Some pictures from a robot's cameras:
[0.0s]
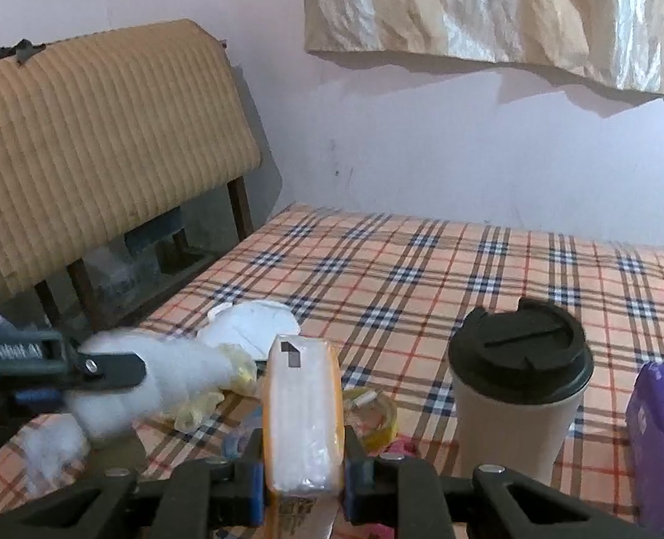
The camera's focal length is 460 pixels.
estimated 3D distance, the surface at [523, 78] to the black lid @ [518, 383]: 922 millimetres
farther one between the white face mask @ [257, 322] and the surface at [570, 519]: the white face mask @ [257, 322]
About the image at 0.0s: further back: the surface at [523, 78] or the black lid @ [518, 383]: the surface at [523, 78]
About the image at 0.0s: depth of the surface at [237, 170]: 1075 millimetres
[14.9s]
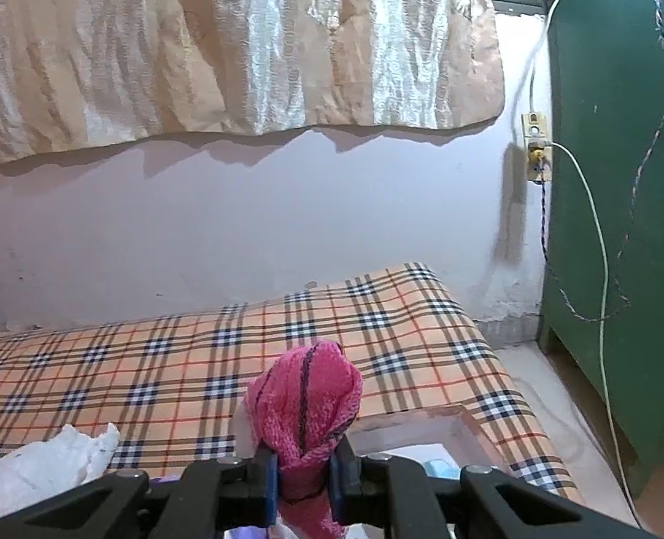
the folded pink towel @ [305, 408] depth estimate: 116 millimetres
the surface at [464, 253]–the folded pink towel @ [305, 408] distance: 1074 millimetres
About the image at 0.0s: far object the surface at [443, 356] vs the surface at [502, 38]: the surface at [502, 38]
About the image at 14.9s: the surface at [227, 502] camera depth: 82 millimetres
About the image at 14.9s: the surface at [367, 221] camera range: 1078 millimetres
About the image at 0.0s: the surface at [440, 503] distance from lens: 72 millimetres
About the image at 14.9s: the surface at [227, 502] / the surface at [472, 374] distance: 442 millimetres
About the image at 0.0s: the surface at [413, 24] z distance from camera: 915 millimetres
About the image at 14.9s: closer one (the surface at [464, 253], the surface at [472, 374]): the surface at [472, 374]
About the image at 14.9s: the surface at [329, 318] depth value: 618 millimetres
